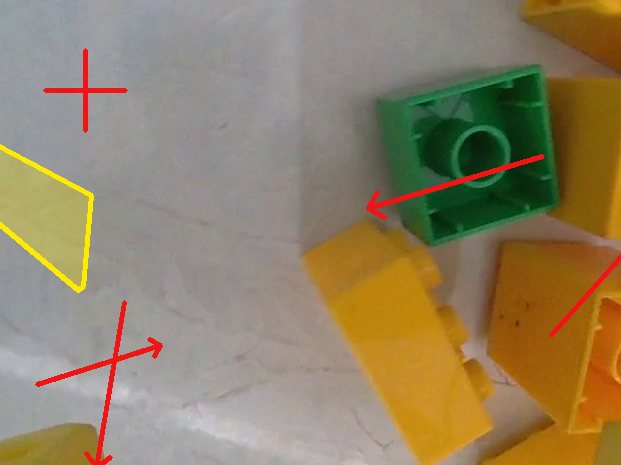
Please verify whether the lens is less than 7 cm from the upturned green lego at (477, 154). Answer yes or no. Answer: No
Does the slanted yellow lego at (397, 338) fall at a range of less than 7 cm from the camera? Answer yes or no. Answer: No
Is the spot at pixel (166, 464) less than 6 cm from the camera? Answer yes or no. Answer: No
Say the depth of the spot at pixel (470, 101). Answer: 13.1 cm
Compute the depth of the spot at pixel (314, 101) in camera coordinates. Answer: 13.3 cm
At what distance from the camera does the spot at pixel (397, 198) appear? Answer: 14.2 cm
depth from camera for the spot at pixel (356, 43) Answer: 13.1 cm
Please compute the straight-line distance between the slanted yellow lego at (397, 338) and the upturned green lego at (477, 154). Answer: 4.5 cm
